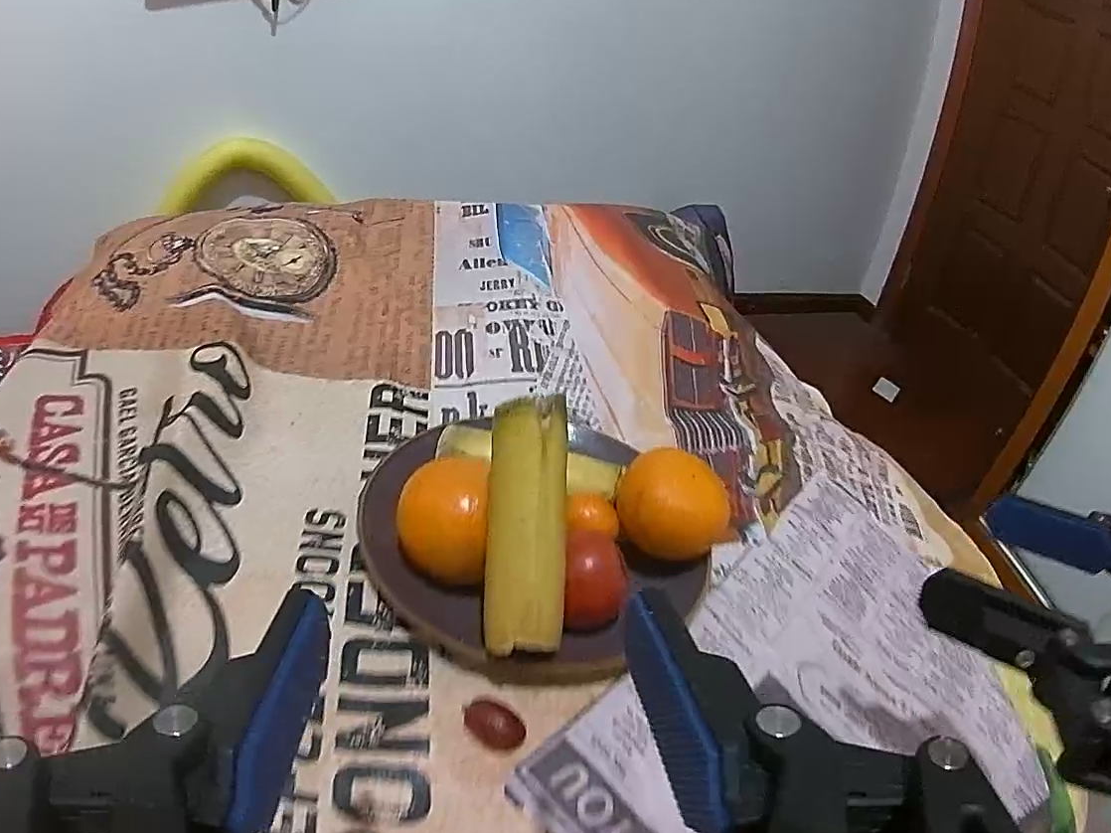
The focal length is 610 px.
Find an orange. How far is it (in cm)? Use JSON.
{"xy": [441, 510], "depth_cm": 28.2}
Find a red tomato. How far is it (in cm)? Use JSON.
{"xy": [596, 574], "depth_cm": 26.9}
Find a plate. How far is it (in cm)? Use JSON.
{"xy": [447, 618], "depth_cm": 27.8}
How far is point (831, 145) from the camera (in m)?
1.490
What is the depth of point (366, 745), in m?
0.238
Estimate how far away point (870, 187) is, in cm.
164.5
